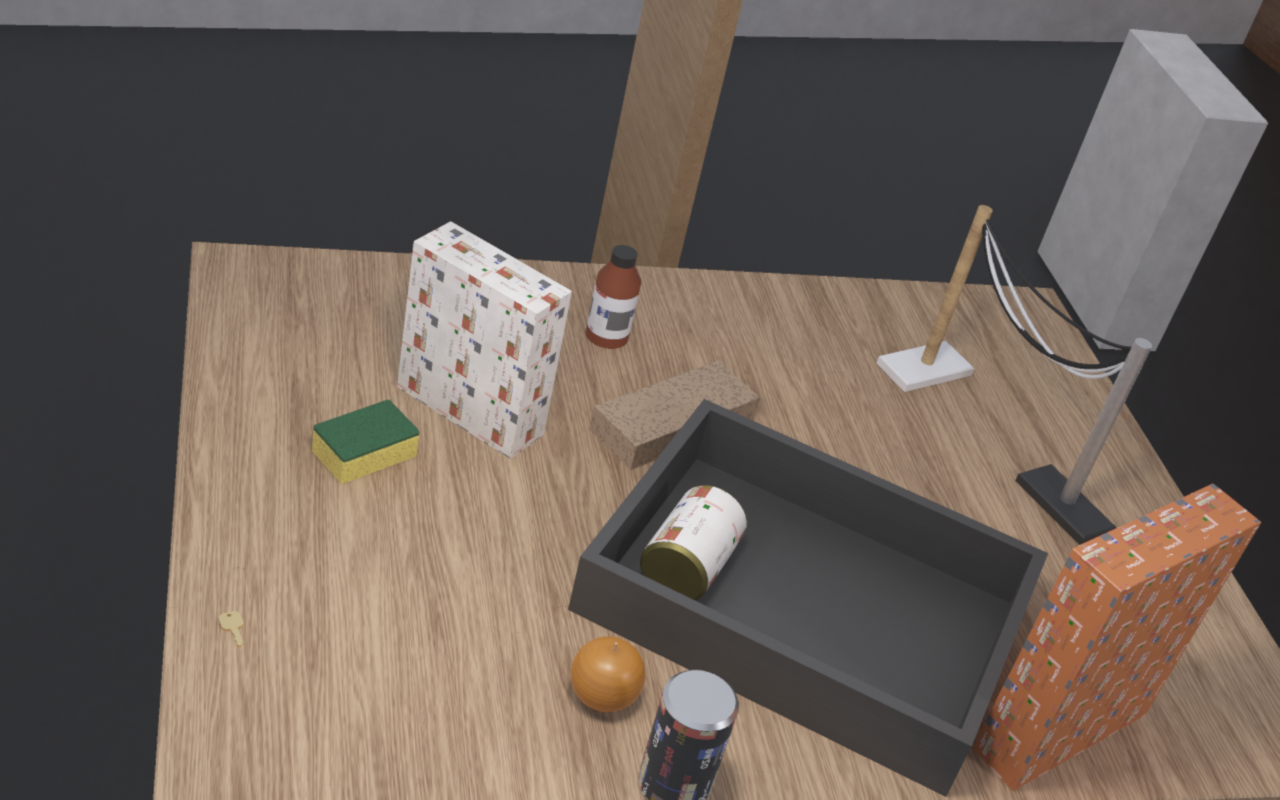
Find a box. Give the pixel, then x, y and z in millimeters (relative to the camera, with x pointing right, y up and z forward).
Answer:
(1112, 632), at (408, -201, 1350)

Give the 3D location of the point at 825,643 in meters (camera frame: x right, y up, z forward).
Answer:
(0.186, -0.244, 1.565)

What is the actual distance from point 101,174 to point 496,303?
2.229 meters

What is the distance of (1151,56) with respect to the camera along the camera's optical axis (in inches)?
139.75

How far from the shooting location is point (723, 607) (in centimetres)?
157.8

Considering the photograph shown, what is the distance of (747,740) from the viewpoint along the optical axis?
1.454 meters

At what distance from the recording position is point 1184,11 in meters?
5.220

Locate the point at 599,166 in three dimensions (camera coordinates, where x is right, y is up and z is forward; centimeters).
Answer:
(-10.2, 59.0, 395.3)

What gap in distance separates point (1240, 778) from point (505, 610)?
2.425 feet

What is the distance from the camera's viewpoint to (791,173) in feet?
13.483

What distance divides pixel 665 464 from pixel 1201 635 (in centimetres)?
61.1

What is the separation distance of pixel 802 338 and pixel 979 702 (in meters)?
0.650

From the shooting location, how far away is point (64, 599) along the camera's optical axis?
2.561 meters

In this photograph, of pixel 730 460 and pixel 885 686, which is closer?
pixel 885 686

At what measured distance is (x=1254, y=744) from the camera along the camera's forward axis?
5.159 feet

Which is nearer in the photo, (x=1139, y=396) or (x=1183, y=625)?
(x=1183, y=625)

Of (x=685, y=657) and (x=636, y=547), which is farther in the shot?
(x=636, y=547)

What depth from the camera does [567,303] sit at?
1620 mm
